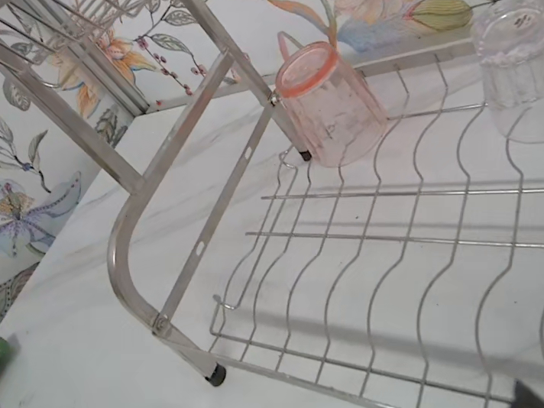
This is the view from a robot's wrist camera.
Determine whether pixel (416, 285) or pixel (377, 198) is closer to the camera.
Pixel (416, 285) is in front.
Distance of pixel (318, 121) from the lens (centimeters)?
That's 40.2cm.
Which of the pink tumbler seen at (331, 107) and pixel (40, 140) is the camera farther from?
pixel (40, 140)
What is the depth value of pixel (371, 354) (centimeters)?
Approximately 38.6cm.
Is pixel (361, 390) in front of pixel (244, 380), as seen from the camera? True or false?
True
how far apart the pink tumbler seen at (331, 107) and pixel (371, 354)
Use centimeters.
About 17.1cm, straight-line.
